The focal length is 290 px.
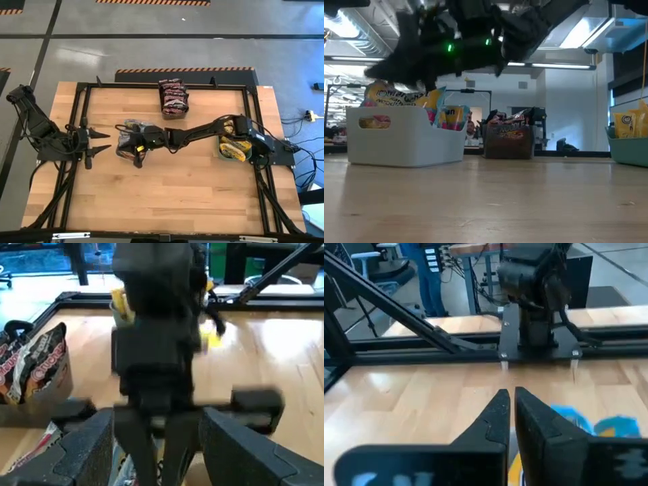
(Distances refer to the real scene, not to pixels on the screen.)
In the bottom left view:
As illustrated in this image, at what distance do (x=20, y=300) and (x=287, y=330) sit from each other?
3.055 meters

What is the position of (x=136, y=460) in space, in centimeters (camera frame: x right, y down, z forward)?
(-2.1, 7.6, 22.1)

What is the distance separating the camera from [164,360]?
203 mm

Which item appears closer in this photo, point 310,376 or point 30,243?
point 310,376

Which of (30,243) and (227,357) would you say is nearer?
(227,357)

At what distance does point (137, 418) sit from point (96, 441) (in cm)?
15.6

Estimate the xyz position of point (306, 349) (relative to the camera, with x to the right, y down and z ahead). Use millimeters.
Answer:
(293, -31, 617)

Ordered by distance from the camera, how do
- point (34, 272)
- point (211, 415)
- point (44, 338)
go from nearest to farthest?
point (211, 415), point (44, 338), point (34, 272)

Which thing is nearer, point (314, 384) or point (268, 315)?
point (314, 384)

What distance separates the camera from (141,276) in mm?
220

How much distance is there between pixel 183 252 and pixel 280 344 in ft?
1.549

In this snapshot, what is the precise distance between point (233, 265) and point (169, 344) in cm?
102.5

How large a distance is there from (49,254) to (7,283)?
65.4 cm

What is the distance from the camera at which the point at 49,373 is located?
43.6 centimetres

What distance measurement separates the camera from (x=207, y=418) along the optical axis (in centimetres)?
9.8

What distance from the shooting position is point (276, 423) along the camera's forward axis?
0.229 meters

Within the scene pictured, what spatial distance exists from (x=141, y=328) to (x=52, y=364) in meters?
0.285

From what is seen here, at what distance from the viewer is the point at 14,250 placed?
1881 mm

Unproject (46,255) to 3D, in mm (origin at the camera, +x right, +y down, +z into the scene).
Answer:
(-1454, -1365, 3437)

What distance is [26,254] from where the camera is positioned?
344.4cm

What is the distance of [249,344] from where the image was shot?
2.097ft

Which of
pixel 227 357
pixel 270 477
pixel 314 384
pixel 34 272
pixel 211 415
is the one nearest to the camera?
pixel 270 477

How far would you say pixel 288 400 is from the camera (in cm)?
49.6
